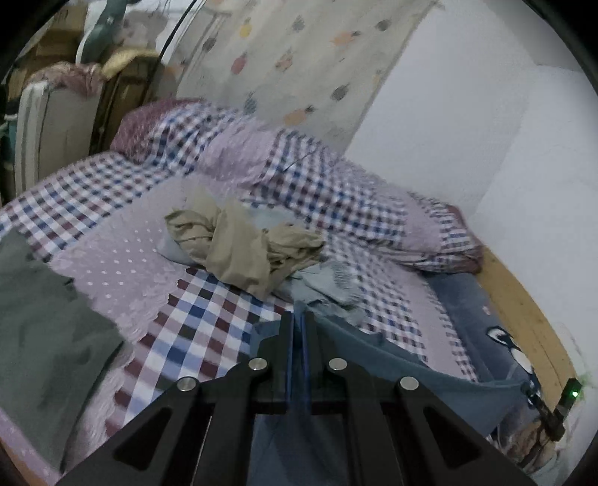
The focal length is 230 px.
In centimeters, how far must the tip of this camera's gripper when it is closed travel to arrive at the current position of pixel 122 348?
26.3

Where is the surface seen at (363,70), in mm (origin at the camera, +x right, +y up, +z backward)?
(381, 1043, -904)

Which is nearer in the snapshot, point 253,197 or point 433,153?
point 253,197

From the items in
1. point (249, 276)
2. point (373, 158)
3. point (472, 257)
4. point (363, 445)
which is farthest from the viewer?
point (373, 158)

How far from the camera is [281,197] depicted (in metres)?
0.814

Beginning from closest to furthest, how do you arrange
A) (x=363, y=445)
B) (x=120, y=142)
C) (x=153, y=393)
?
(x=363, y=445) → (x=153, y=393) → (x=120, y=142)

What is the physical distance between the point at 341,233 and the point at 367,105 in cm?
78.8

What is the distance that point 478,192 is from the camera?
1.236m

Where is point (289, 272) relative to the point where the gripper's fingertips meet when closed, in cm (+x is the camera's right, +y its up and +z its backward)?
(-0.9, 0.7, -37.0)

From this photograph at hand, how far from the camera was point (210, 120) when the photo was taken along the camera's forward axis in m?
0.748

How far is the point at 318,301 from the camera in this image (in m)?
0.489

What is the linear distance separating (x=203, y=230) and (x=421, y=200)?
3.918 ft

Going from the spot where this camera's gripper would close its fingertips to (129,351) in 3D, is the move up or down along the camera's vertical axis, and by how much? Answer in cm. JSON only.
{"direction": "down", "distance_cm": 8.8}

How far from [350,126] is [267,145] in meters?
0.628

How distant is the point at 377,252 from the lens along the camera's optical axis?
955 millimetres

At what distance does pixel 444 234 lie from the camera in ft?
3.156

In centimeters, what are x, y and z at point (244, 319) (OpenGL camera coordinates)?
(-9.0, -10.8, -40.4)

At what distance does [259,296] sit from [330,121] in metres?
1.089

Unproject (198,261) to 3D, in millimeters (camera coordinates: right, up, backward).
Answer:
(-179, -3, -405)

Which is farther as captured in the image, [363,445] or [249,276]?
[249,276]

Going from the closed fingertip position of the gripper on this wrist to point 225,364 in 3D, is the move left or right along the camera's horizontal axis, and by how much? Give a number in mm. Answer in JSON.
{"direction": "left", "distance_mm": 99}

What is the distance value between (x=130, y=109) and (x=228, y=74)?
1.881 ft

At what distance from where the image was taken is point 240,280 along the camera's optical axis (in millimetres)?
418

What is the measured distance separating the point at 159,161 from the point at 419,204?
1.221 meters

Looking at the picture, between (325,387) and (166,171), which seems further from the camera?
(166,171)

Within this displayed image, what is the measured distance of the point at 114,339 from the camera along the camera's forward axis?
0.218 metres

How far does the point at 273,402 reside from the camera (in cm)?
6.2
